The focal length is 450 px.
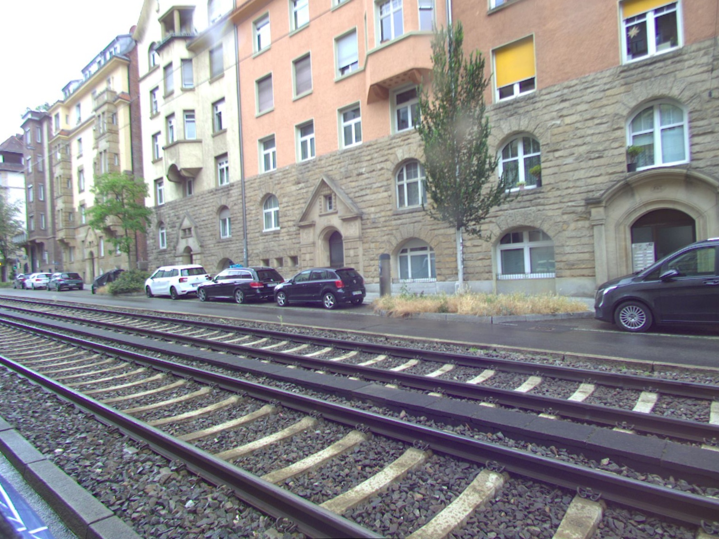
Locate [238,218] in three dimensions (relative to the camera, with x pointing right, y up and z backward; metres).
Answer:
(-7.16, 2.95, -26.59)

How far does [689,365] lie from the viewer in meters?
8.77

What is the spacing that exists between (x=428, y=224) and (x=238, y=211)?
1324 centimetres

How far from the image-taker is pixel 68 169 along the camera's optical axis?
4492 cm

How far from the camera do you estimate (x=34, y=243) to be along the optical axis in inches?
2078

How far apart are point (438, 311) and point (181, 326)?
7.13m

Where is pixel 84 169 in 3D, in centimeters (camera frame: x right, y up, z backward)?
(-2646, 937, -4295)

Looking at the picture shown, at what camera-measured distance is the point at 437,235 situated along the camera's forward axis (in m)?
17.8

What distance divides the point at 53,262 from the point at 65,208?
340 inches

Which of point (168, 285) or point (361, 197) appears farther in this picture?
point (168, 285)

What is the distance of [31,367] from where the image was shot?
748 centimetres

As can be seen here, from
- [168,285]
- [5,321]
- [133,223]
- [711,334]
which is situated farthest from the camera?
[133,223]

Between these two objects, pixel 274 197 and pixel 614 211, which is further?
pixel 274 197

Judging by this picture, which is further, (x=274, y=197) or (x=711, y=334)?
(x=274, y=197)

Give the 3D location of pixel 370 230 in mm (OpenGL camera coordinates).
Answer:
(465, 1707, -20106)

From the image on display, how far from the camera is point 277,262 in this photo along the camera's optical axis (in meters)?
24.6

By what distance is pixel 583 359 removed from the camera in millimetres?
14278

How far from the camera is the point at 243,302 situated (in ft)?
61.5

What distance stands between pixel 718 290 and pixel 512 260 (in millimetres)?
8173

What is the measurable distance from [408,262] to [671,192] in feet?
31.5

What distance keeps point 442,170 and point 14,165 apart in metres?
80.8

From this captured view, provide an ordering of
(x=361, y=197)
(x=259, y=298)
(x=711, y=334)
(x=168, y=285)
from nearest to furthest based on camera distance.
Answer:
1. (x=711, y=334)
2. (x=259, y=298)
3. (x=361, y=197)
4. (x=168, y=285)

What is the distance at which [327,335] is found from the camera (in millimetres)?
9610
